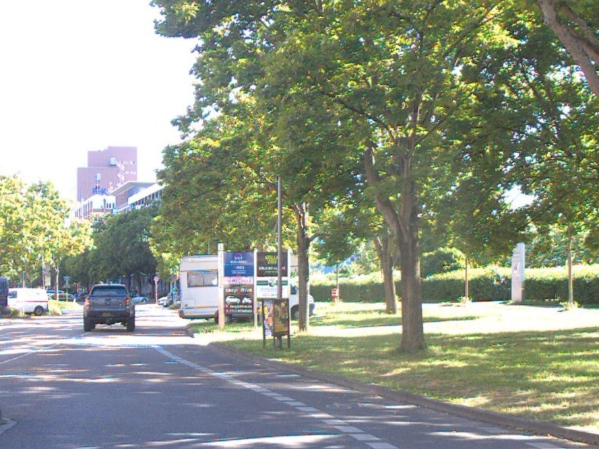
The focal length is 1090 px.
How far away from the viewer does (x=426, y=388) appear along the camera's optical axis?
17053 millimetres

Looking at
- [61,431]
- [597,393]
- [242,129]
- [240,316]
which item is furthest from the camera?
[240,316]

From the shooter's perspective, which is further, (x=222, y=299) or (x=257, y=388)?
(x=222, y=299)

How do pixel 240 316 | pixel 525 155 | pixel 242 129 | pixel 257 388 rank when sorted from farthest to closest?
pixel 240 316, pixel 242 129, pixel 525 155, pixel 257 388

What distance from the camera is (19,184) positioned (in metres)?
73.3

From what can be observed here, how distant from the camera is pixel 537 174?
33.9 meters

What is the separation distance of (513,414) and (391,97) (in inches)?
342

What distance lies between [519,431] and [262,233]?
30.7m

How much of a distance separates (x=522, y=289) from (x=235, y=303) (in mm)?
23206

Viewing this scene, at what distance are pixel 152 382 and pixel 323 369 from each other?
3422 millimetres

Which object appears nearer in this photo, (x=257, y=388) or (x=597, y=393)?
(x=597, y=393)

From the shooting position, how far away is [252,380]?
64.5 feet

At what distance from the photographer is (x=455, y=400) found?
15.0 meters

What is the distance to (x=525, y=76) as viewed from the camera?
3059 cm

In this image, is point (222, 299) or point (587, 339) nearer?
point (587, 339)

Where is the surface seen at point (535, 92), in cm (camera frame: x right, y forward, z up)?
(763, 3601, 405)

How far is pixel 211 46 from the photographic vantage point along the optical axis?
2410cm

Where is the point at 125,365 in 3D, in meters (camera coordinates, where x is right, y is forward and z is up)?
(-3.81, 23.56, -2.93)

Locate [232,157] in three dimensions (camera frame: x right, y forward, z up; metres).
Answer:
(-2.07, 33.59, 1.95)

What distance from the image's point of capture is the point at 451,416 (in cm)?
1398

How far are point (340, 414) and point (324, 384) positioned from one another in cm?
458

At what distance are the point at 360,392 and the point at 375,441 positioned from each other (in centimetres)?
583

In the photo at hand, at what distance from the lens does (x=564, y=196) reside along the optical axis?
35.1 metres
